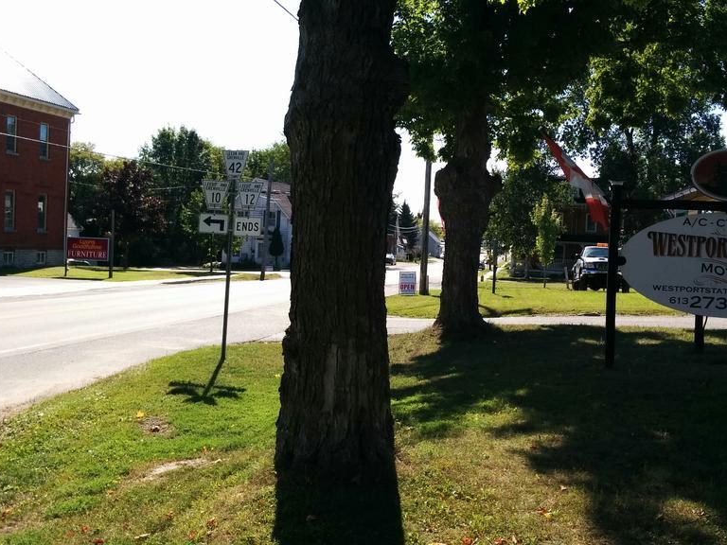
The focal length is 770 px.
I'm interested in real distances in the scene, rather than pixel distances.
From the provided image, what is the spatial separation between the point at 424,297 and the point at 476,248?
49.0 ft

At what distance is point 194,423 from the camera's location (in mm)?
7861

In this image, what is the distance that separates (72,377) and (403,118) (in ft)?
25.8

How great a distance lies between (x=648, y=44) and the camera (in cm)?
1448

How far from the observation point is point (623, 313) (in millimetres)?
18673

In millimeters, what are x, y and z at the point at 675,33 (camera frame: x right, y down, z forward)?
(5542, -4252, 13411)

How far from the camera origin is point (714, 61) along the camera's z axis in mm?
13521

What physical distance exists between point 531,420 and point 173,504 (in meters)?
3.15

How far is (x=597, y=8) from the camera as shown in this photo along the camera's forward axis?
1156cm

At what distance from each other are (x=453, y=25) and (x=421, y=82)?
108cm

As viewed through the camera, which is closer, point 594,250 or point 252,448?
point 252,448

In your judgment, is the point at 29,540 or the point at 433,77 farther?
the point at 433,77

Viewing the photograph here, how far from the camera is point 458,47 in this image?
12211 mm

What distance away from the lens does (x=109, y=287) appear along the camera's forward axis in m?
33.4

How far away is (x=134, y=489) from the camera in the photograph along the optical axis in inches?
224

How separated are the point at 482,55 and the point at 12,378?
27.8 ft

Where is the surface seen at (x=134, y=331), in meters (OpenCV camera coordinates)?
(-4.93, 1.28, 17.02)

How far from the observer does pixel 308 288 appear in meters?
5.16

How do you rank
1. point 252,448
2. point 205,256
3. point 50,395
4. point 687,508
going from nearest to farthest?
point 687,508
point 252,448
point 50,395
point 205,256

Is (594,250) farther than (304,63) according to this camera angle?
Yes

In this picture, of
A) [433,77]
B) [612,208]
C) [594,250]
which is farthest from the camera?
[594,250]

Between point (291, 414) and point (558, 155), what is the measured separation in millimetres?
12904

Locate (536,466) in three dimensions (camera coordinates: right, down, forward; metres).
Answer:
(1.22, 1.37, 5.37)
